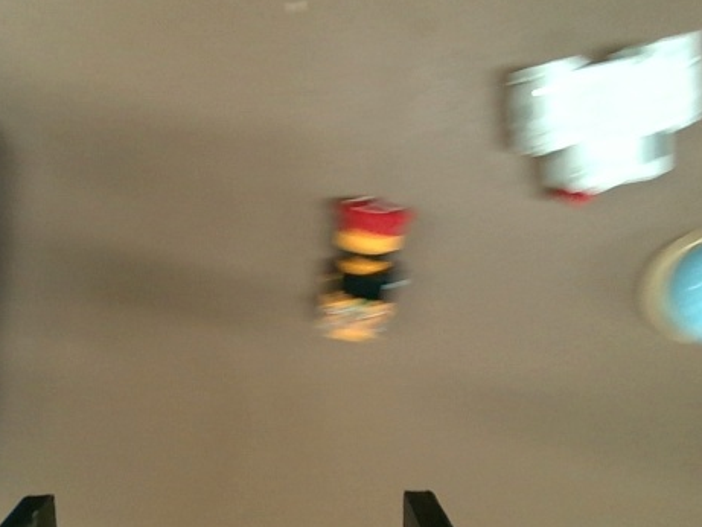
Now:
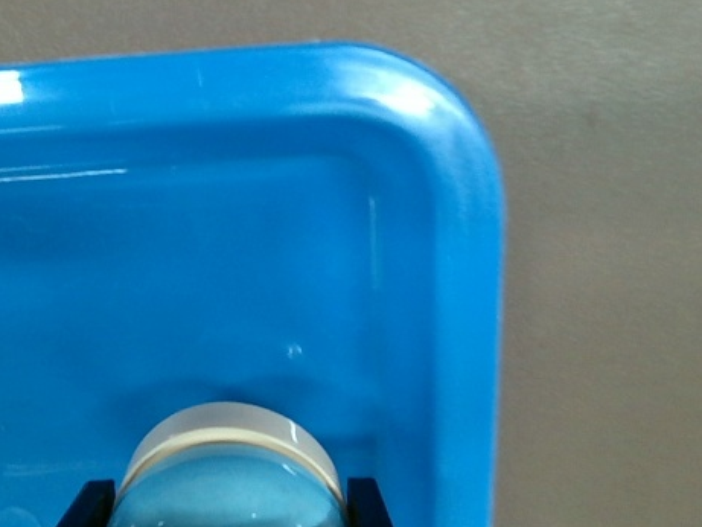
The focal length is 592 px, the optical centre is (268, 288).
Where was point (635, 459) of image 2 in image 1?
[57, 309]
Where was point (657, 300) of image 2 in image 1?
[67, 234]
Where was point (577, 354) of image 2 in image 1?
[32, 249]
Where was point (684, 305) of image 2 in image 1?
[79, 239]
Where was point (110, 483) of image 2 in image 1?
on the gripper
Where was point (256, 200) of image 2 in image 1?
out of view
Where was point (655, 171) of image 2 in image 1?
[68, 175]
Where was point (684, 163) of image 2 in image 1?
[80, 175]
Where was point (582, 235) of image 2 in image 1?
[36, 194]
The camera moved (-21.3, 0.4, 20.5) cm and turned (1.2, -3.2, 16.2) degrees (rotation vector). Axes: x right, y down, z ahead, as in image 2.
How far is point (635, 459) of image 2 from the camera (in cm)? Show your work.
In image 1: (57, 309)
Lens distortion: small
Corrected for the turn = (57, 309) rotated by (-1.2, 3.2, -16.2) degrees = (108, 373)
Shift in x = 108 - 635 = -527 px
Pixels from centre = 108 - 268 = -160 px
Depth = (focal length × move right - pixels from centre × move ahead) / shift = (592 × (-21.3) - (-160) × 20.5) / (-527) = (-12609.6 - (-3280)) / (-527) = -9329.6 / (-527) = 17.7 cm
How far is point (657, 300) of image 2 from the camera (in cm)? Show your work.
In image 1: (67, 234)
Lens distortion: small
Corrected for the turn = (67, 234) rotated by (-1.2, 3.2, -16.2) degrees = (98, 300)
Shift in x = 98 - 657 = -559 px
Pixels from centre = 98 - 268 = -170 px
Depth = (focal length × move right - pixels from centre × move ahead) / shift = (592 × (-21.3) - (-170) × 20.5) / (-559) = (-12609.6 - (-3485)) / (-559) = -9124.6 / (-559) = 16.3 cm
